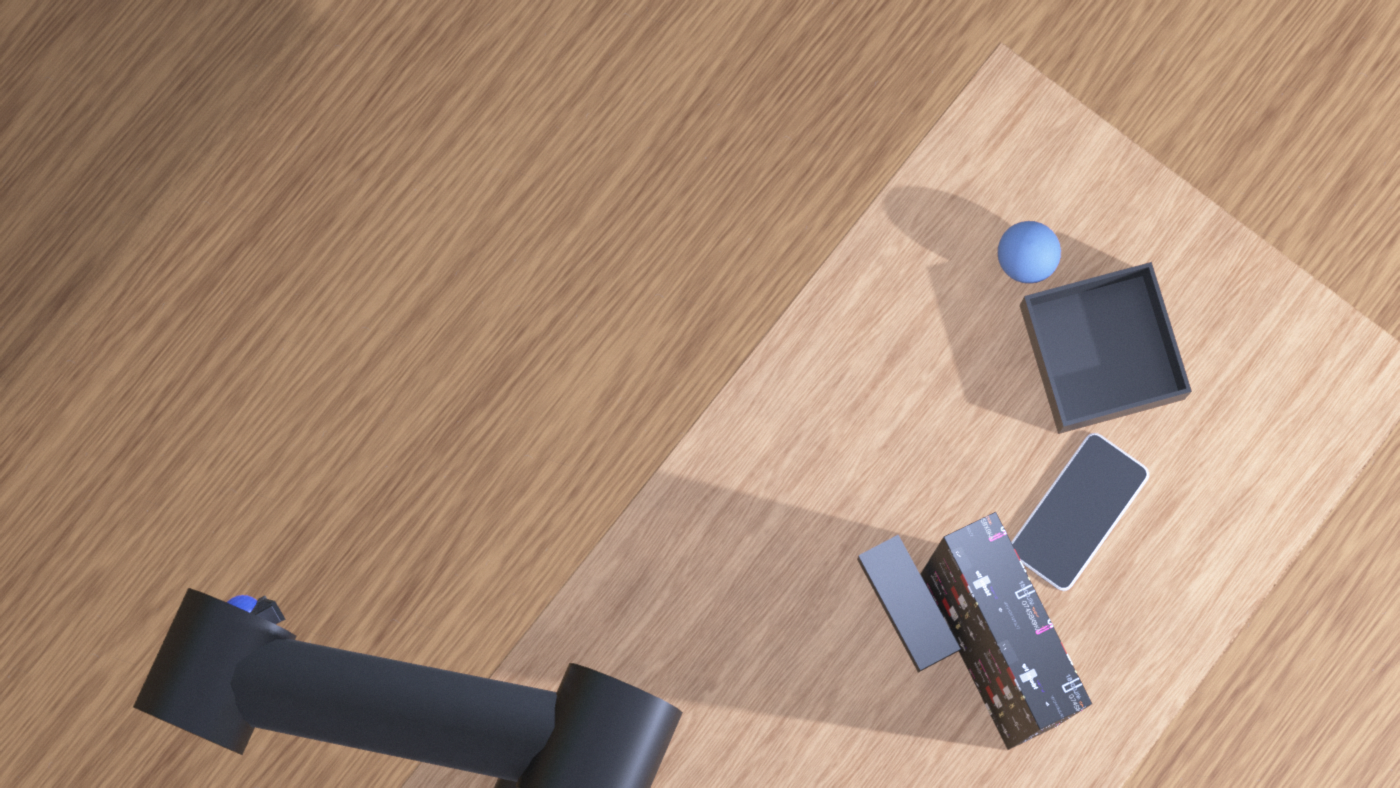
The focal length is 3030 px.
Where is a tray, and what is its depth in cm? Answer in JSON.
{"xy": [1105, 347], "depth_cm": 322.2}
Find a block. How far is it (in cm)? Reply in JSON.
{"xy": [908, 603], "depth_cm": 314.2}
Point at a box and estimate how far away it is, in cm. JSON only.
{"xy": [1003, 632], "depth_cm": 288.4}
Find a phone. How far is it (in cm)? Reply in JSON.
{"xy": [1079, 511], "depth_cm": 318.4}
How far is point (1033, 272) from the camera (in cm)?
318.5
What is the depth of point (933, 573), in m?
3.080
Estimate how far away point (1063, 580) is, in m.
3.171
